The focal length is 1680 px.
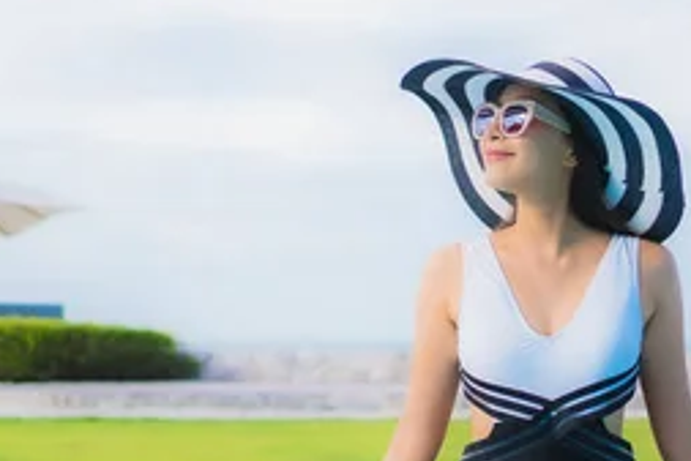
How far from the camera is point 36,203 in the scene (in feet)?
70.3

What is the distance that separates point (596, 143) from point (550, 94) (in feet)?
0.66

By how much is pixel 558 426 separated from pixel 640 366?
34cm

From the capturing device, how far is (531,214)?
4.54m

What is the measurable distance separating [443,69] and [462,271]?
54 cm

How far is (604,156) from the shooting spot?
4.53 metres

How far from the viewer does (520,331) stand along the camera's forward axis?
4289 millimetres

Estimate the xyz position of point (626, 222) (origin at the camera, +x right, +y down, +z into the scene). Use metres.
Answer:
(0.77, -0.02, 4.57)

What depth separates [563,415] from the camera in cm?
427

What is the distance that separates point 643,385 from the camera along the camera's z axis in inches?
177

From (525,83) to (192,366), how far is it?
911 inches

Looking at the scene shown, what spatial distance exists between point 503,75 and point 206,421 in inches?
553

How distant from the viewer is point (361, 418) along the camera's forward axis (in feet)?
60.4

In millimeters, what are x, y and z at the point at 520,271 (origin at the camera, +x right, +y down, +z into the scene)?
(465, 108, 4457)

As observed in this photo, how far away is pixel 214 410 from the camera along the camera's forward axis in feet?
66.1

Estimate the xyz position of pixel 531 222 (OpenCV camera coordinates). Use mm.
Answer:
(503, -23, 4534)

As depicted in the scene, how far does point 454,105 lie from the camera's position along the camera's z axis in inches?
184

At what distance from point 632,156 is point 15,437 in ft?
40.6
